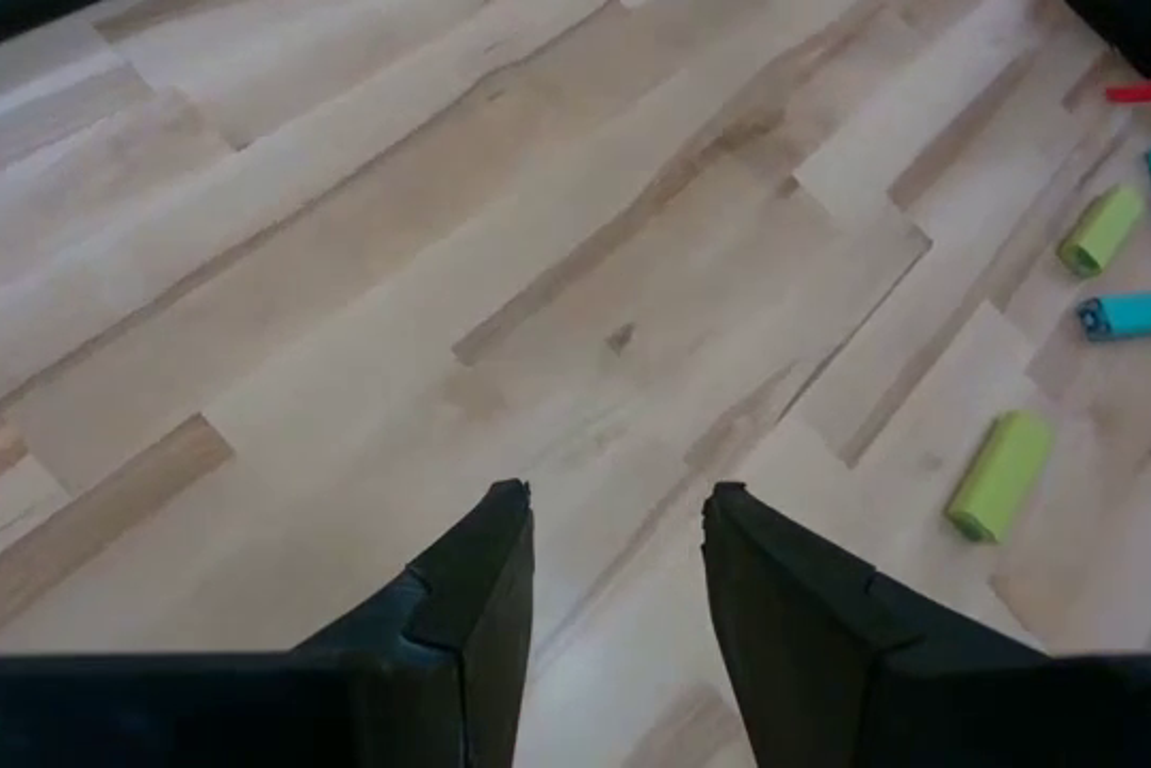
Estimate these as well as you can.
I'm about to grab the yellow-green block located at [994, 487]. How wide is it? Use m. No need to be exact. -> 0.03
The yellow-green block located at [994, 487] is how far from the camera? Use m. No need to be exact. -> 0.35
